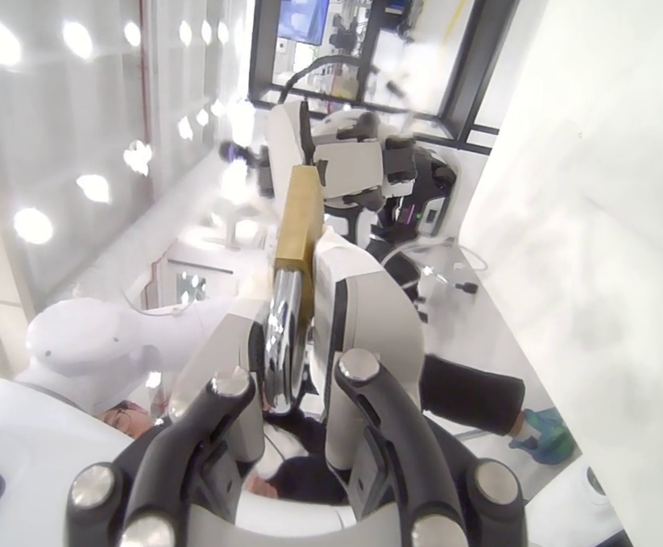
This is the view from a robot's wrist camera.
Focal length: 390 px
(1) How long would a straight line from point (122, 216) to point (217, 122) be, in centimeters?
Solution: 216.5
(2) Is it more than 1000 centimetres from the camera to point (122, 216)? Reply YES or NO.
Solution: NO.
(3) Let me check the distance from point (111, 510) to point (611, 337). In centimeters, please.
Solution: 30.9
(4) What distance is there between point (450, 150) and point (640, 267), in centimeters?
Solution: 192.8
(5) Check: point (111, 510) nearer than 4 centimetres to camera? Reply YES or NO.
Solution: NO.
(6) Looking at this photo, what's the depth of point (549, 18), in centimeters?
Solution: 42.3
